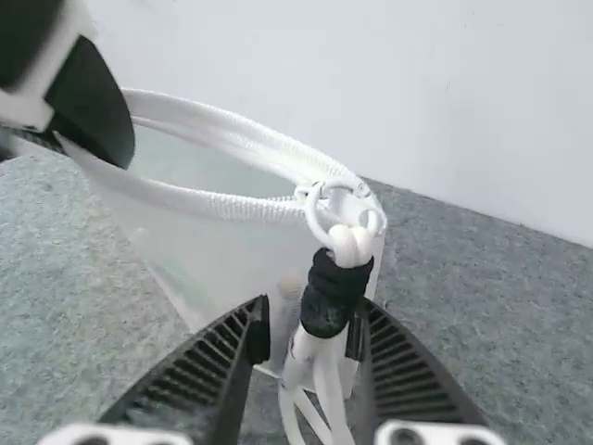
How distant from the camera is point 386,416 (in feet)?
0.268

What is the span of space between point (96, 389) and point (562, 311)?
0.344 m

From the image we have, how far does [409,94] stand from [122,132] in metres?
0.343

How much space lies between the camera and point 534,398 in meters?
0.270

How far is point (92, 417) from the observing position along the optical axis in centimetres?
27.1

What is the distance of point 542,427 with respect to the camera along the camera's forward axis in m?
0.256

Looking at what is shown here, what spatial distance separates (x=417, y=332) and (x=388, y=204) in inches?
6.04

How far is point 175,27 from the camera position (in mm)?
581

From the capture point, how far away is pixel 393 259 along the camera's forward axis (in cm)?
36.7

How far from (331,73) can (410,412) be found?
443 millimetres

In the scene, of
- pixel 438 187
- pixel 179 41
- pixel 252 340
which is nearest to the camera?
pixel 252 340

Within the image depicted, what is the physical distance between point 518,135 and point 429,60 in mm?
109

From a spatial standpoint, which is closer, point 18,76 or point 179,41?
point 18,76

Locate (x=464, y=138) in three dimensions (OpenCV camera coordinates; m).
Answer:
(0.160, -0.085, 0.420)

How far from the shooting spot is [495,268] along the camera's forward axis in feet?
1.170

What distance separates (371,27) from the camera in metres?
0.421

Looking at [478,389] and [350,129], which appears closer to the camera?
[478,389]

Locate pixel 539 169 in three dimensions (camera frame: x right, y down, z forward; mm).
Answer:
(218, -50, 390)

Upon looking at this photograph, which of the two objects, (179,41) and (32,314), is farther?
(179,41)

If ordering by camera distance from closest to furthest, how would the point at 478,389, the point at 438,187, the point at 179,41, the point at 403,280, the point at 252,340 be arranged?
the point at 252,340 → the point at 478,389 → the point at 403,280 → the point at 438,187 → the point at 179,41

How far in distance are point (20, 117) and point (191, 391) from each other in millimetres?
96

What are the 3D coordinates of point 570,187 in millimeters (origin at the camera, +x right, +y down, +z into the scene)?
(240, -32, 379)

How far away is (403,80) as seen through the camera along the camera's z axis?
1.406ft
